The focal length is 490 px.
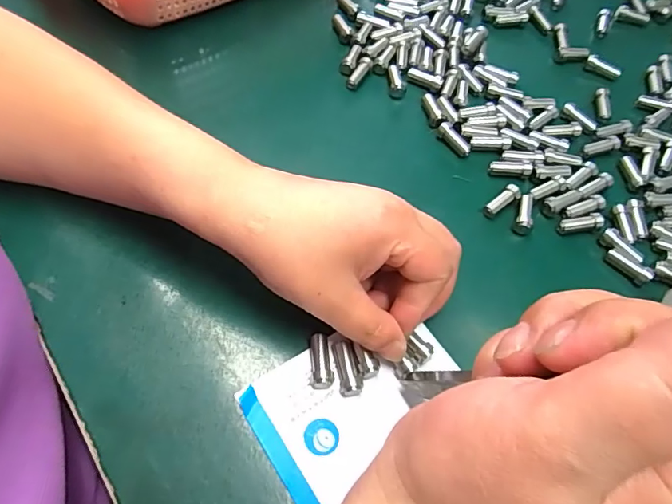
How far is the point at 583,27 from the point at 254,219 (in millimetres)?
367

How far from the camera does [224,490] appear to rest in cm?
22.3

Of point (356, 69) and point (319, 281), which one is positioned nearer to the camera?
point (319, 281)

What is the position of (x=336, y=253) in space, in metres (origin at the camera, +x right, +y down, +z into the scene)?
(0.000, 0.001, 0.218)

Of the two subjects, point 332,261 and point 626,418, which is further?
point 332,261

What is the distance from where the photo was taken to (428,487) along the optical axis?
0.423 feet

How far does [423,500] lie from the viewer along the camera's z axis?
5.14 inches

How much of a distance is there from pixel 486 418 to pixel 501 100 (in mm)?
292

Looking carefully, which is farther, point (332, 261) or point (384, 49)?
point (384, 49)

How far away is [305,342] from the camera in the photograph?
0.26 m

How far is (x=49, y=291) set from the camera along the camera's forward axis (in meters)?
0.26

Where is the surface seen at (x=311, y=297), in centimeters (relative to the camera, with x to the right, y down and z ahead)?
(-1.1, 2.1, 22.4)

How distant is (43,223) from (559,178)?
0.32 meters

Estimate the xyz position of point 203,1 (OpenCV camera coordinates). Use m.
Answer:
(-0.100, -0.189, 0.373)

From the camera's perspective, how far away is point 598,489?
10.8 cm

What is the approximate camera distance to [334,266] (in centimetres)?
21.9

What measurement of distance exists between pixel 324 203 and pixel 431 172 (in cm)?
13.8

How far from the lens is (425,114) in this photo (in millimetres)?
351

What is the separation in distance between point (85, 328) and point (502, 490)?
21.9cm

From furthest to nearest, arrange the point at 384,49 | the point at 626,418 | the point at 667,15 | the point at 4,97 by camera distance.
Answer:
the point at 667,15 > the point at 384,49 > the point at 4,97 > the point at 626,418

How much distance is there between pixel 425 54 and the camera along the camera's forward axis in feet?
1.23

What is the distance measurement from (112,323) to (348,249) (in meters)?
0.13

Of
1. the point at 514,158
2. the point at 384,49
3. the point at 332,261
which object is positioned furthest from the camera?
the point at 384,49
